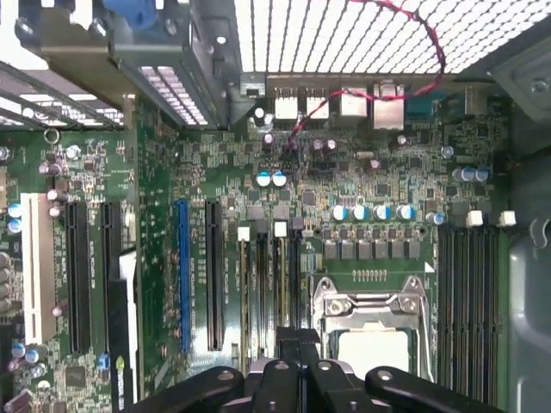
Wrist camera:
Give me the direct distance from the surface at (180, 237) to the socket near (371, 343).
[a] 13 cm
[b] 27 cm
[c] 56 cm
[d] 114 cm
a
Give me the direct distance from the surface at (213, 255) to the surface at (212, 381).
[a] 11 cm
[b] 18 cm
a
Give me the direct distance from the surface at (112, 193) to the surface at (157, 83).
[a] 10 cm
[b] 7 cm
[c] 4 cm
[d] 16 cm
a
